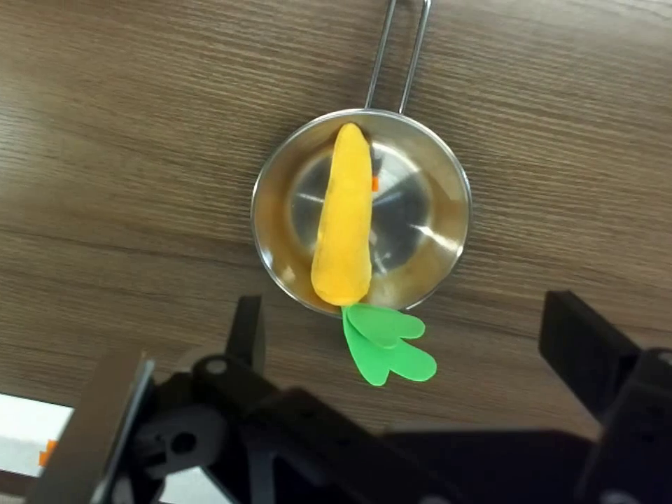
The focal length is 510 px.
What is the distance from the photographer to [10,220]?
14.37 inches

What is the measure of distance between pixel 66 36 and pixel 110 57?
1.16 inches

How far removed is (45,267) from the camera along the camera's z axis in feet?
1.241

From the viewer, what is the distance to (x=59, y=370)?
0.409 metres

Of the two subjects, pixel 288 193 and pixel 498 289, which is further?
pixel 498 289

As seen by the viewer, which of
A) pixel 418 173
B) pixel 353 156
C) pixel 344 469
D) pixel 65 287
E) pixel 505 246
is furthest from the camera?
pixel 65 287

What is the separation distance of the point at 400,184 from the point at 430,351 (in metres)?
0.133

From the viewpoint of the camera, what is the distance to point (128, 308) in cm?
38.7

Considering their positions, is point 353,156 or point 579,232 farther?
point 579,232

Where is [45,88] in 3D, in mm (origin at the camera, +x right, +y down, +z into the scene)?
(-190, -107, 330)

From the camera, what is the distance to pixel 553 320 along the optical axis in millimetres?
160

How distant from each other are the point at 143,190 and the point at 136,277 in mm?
68

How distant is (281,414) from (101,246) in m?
0.324

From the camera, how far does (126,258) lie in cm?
37.2

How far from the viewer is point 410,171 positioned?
0.331 metres

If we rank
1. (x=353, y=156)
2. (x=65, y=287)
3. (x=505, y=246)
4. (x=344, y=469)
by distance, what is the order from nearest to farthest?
1. (x=344, y=469)
2. (x=353, y=156)
3. (x=505, y=246)
4. (x=65, y=287)

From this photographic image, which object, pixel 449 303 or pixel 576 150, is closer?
pixel 576 150

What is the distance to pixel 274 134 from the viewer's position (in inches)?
13.13

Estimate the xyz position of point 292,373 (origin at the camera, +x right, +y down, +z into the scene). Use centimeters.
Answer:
(-3.4, 9.5, 40.2)

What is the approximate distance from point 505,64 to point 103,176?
0.271 m

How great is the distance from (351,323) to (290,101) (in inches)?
5.72

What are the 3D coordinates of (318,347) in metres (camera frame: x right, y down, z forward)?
(-0.013, 0.073, 0.392)

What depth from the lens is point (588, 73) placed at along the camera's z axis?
1.022 feet
